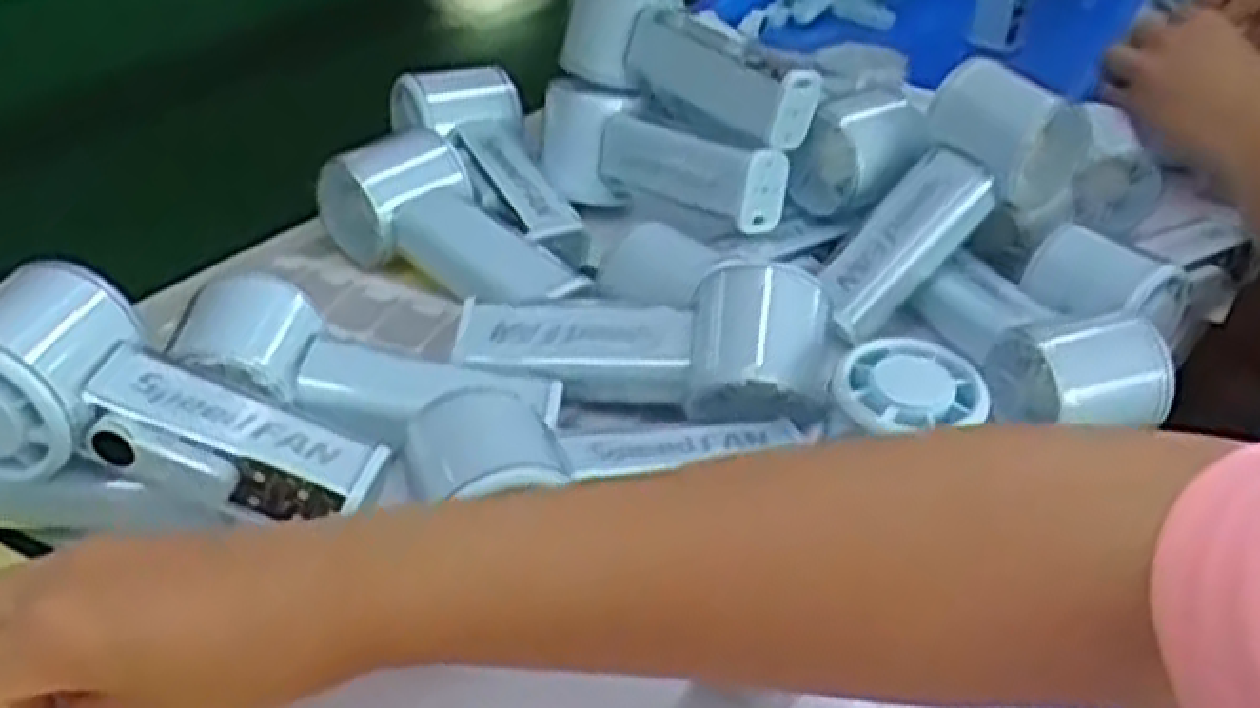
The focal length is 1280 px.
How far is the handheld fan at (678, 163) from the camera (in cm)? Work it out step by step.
Endpoints: (541, 130), (784, 198)
Real span ≈ 12.9 cm
Span in the image = √((784 - 541)² + (198 - 130)²) = 252 px
Depth = focal length × real span / span in the image = 1280 × 12.9 / 252 = 65.5 cm
